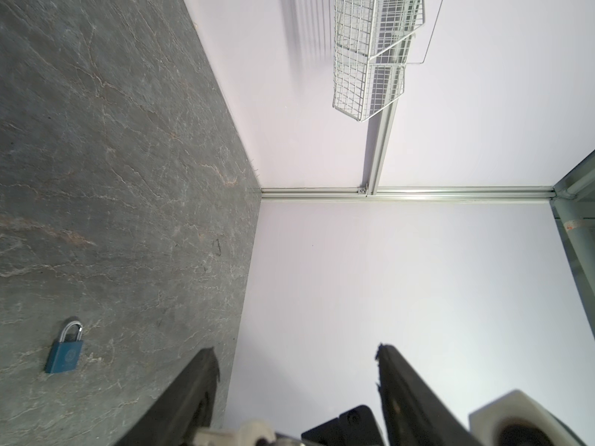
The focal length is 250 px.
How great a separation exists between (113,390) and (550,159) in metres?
1.09

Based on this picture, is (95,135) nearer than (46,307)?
No

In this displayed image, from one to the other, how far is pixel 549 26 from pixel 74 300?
0.81m

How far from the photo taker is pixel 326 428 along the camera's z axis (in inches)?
6.44

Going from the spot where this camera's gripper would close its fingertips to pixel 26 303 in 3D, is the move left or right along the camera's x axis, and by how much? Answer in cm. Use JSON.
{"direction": "left", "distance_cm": 23.1}

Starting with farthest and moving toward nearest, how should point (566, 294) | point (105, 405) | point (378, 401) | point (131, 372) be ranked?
point (566, 294) > point (378, 401) > point (131, 372) > point (105, 405)

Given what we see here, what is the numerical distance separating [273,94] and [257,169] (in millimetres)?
284

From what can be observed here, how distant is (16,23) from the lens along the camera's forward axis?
19.9 centimetres

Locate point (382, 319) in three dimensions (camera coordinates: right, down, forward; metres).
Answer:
(0.241, 0.256, 0.721)

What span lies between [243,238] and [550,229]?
947 mm

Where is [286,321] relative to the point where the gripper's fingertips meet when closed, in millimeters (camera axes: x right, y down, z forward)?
(-29, 216, 636)

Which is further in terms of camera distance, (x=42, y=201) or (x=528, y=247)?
(x=528, y=247)

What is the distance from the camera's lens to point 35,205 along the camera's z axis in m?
0.22

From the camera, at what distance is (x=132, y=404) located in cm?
32.8

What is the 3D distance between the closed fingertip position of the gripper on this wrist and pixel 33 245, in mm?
260

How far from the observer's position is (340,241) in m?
0.84

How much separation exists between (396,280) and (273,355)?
1.353 feet

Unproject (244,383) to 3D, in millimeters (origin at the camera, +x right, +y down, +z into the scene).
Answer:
(-141, 395, 663)

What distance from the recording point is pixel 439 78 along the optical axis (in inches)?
21.13

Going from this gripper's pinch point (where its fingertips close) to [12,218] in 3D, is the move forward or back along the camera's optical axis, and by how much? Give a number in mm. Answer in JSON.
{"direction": "forward", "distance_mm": 105}

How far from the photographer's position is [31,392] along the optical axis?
217 millimetres

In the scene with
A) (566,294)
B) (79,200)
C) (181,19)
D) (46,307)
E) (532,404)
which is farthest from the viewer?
(566,294)

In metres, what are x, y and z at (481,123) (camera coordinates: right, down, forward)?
(0.459, -0.232, 0.633)

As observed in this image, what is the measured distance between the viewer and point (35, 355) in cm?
21.9

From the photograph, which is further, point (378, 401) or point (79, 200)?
point (378, 401)

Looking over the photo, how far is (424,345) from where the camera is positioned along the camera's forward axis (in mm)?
689

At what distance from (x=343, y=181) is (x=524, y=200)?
0.58 m
